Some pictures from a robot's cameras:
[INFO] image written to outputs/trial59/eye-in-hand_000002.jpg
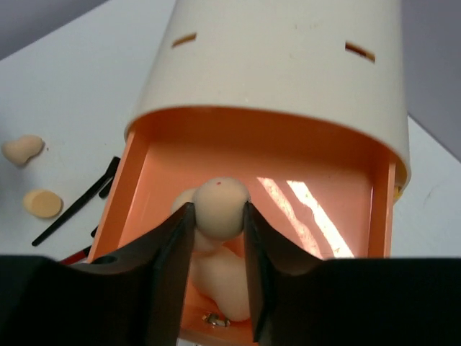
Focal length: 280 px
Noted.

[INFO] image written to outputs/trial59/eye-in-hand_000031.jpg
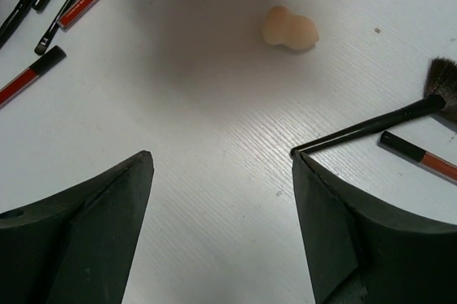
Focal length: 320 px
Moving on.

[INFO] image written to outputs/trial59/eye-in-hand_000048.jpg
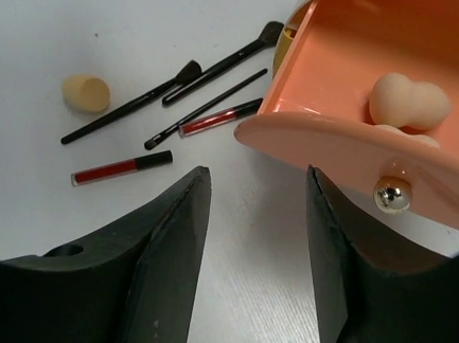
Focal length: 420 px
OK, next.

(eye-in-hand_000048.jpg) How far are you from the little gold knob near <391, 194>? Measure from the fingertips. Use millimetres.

About 125 millimeters.

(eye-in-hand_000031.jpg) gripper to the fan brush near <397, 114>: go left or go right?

From what I can see, right.

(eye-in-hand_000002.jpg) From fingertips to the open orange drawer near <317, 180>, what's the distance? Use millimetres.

93 millimeters from the fingertips.

